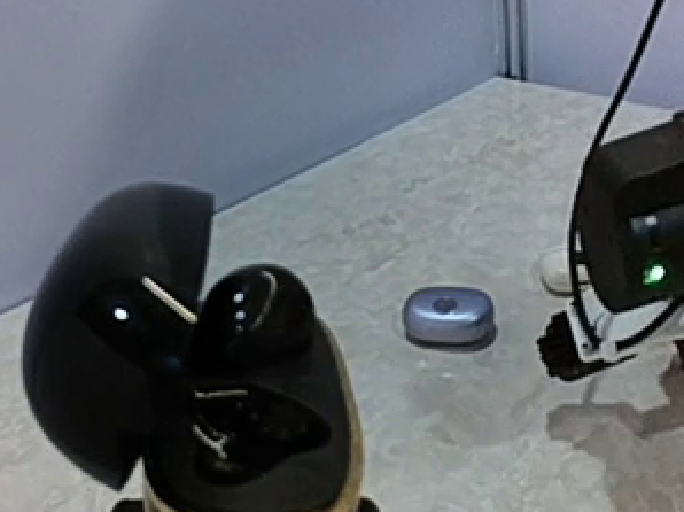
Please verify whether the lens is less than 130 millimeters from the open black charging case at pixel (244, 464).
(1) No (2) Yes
(2)
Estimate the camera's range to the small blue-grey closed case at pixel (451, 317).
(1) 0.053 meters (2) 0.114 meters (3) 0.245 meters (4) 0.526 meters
(4)
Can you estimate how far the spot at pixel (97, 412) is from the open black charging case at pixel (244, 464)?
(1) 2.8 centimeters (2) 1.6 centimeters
(2)
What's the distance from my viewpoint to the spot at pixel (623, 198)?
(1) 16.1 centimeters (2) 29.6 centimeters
(2)
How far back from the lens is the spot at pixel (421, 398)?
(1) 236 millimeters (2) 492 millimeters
(2)
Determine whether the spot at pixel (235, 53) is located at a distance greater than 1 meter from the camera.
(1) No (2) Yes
(1)
